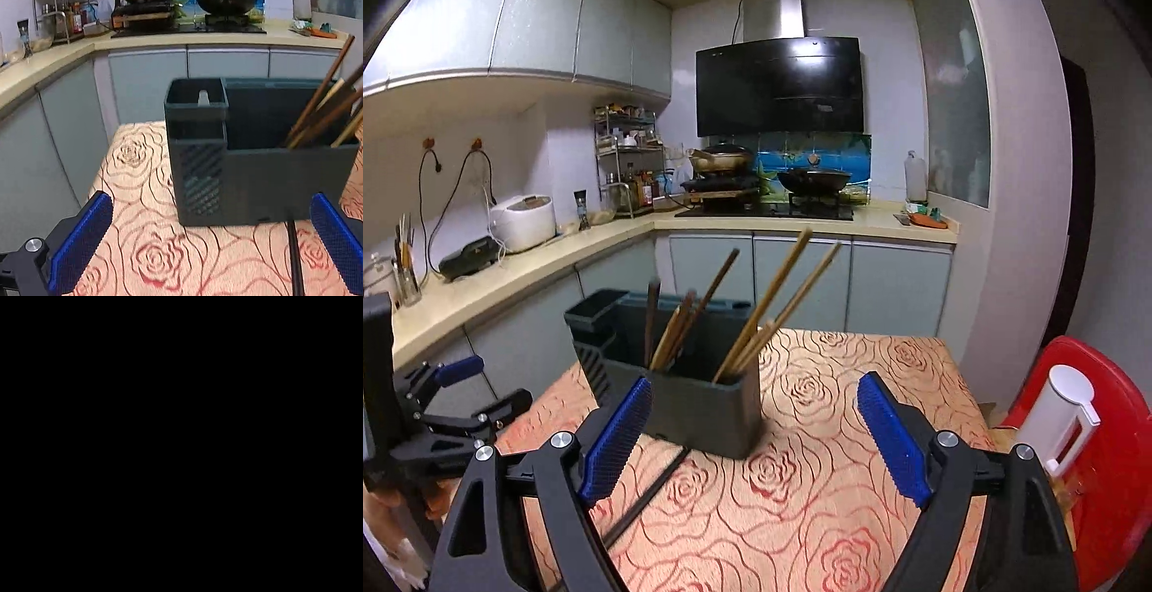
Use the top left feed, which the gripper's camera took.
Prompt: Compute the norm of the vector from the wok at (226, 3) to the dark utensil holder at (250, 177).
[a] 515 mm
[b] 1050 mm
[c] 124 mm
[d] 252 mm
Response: b

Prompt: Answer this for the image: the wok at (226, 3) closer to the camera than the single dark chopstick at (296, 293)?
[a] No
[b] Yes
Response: a

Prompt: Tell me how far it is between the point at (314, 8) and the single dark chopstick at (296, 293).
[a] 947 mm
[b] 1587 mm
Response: b

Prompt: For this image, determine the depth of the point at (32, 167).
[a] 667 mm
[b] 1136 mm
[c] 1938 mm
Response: a

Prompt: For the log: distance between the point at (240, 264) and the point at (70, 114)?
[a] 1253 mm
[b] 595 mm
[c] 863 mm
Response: c

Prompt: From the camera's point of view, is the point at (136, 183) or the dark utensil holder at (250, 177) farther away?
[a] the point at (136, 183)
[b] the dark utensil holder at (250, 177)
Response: a

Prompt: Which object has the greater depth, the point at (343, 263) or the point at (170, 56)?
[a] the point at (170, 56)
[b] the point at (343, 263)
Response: a

